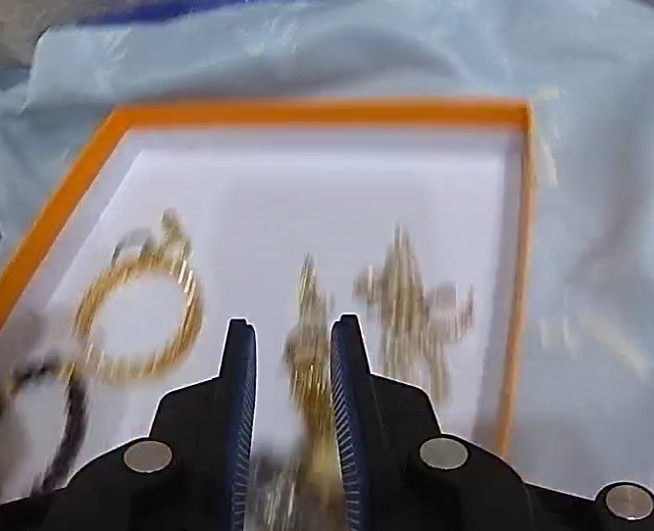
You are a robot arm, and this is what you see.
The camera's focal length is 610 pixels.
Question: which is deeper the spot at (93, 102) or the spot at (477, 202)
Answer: The spot at (93, 102).

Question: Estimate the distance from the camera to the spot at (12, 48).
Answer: ~15.3 inches.

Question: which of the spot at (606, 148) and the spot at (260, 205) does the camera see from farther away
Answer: The spot at (260, 205).

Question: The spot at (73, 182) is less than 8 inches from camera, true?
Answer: No.

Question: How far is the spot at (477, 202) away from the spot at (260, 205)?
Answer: ~3.7 inches.

